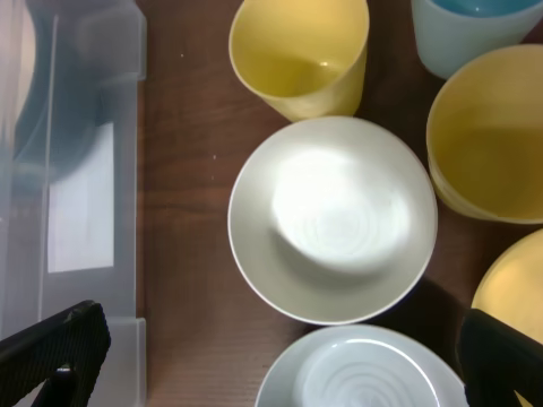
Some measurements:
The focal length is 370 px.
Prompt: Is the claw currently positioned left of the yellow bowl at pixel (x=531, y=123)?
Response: yes

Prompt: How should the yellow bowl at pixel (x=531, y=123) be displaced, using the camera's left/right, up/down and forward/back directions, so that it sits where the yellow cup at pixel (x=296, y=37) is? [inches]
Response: 4.8 left / 2.6 up / 1.9 forward

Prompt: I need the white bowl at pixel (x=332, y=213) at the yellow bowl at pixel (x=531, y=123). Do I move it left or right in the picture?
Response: right

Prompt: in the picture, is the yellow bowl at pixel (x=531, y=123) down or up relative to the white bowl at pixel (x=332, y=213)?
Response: up

